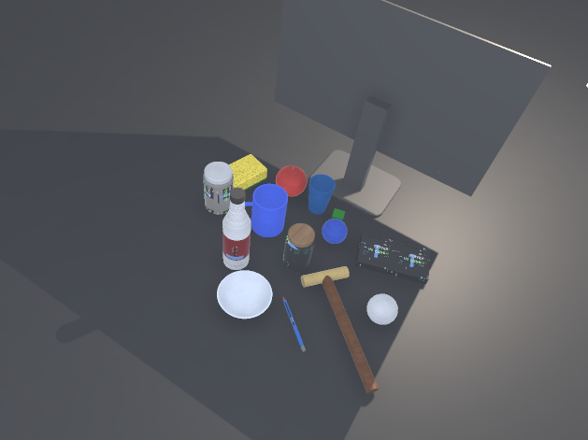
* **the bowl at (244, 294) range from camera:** 102.4 cm
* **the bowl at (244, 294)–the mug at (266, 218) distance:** 18.5 cm
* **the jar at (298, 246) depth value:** 100.9 cm
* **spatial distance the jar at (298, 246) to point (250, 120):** 55.0 cm
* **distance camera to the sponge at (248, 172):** 121.3 cm
